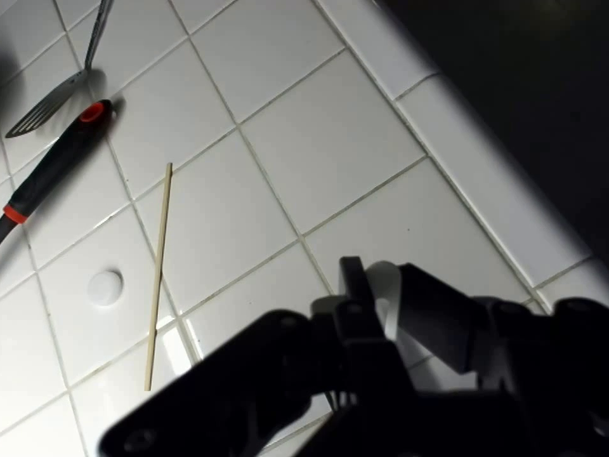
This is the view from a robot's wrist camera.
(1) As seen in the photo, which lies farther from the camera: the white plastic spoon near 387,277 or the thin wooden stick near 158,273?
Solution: the thin wooden stick
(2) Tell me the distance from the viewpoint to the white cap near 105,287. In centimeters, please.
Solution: 37.8 centimeters
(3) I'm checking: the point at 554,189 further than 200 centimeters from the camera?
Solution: nope
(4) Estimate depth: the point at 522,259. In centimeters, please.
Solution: 27.6 centimeters
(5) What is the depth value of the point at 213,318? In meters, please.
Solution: 0.339 meters
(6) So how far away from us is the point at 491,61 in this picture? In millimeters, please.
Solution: 1274 millimeters
